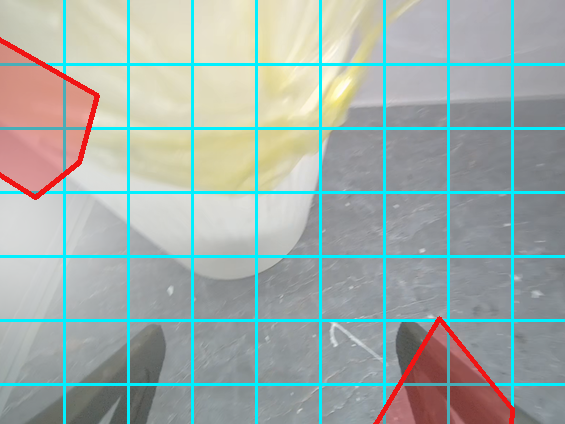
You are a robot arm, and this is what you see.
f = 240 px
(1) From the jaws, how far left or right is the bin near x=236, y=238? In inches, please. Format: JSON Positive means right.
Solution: {"right_in": -1.5}
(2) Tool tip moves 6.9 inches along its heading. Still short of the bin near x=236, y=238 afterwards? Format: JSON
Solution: {"answer": false}
